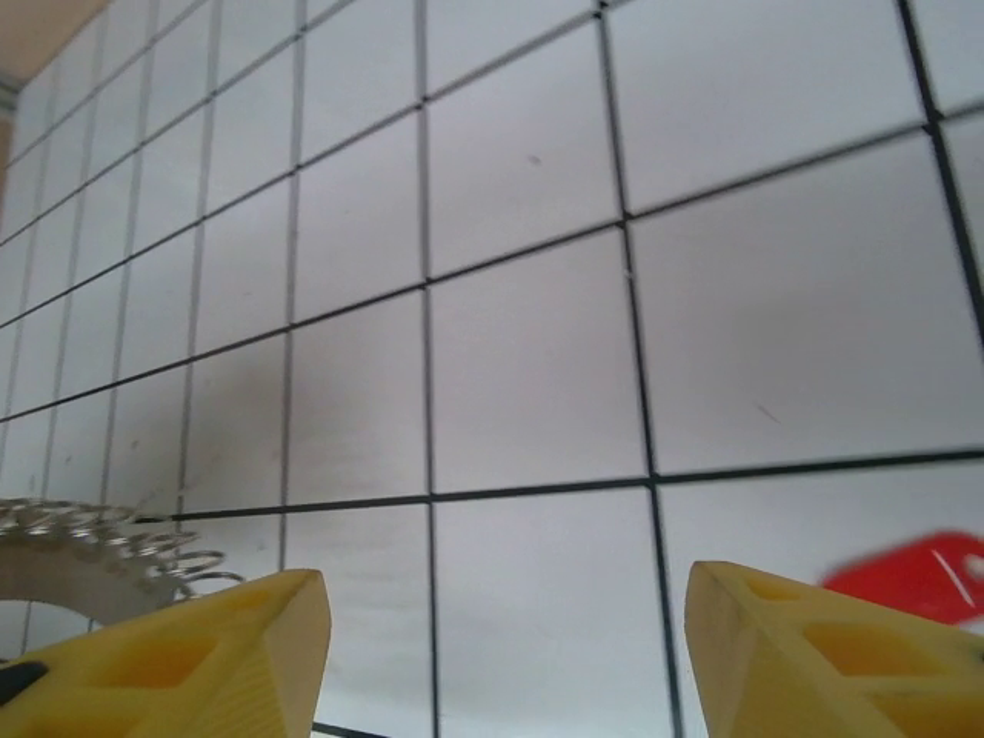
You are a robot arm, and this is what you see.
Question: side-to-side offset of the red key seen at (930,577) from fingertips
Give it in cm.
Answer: Compared with the fingertips, the red key seen at (930,577) sits off to the side by 11.8 centimetres to the right.

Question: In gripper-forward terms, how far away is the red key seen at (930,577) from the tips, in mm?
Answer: Along the gripper's pointing direction, the red key seen at (930,577) lies ahead of the fingertips by 55 millimetres.

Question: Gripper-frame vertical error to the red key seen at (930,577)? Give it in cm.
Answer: In the gripper's frame, the vertical correction needed to align with the red key seen at (930,577) is 5.0 centimetres down.

